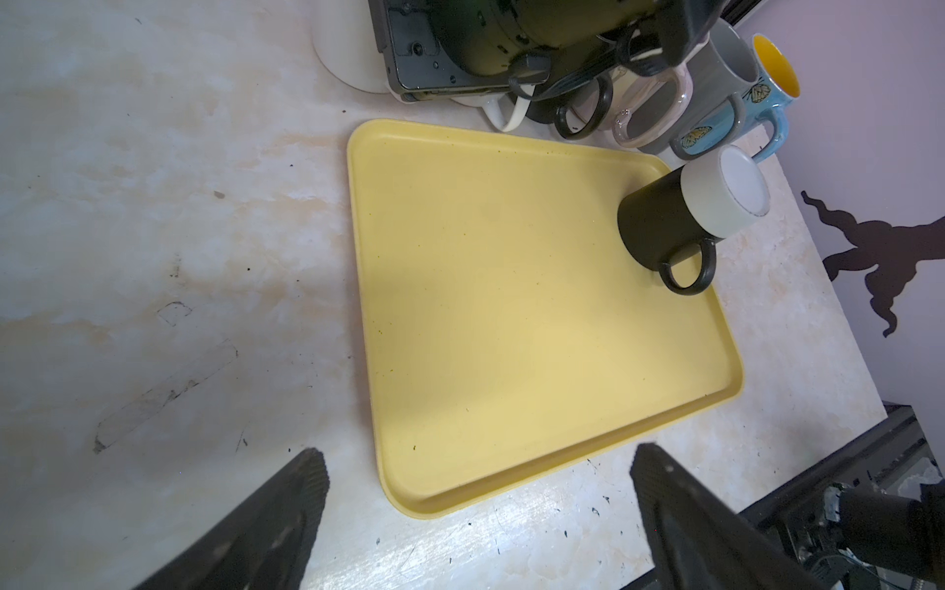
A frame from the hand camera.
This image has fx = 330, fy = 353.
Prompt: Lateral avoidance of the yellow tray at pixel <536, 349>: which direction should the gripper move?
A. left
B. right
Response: A. left

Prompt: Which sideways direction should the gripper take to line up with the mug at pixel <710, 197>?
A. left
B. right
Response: B. right

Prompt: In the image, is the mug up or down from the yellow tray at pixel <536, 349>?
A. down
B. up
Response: B. up

